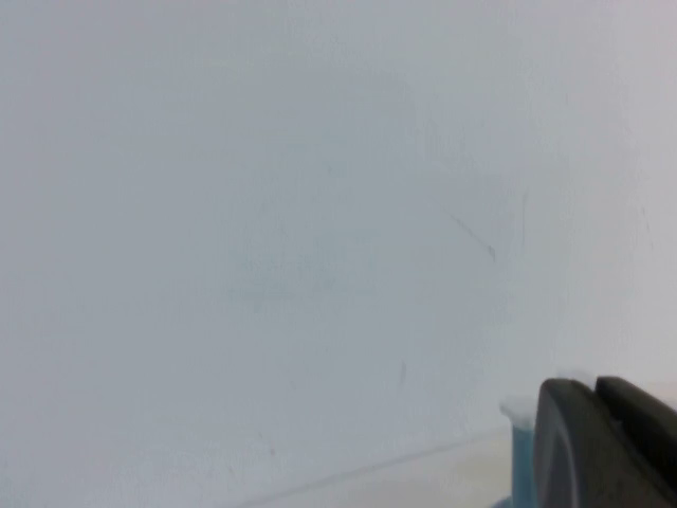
The point at (589, 460) is it farther from camera than the point at (313, 108)?
=> no
How far does the camera sit from the point at (570, 428)?
=> ~9.2 centimetres
If I drew a straight line from the point at (674, 425) to the point at (570, 428), how long would it be?
=> ~1.4 centimetres
How distant is the point at (613, 487) from the point at (323, 120)?
=> ~43.7 centimetres
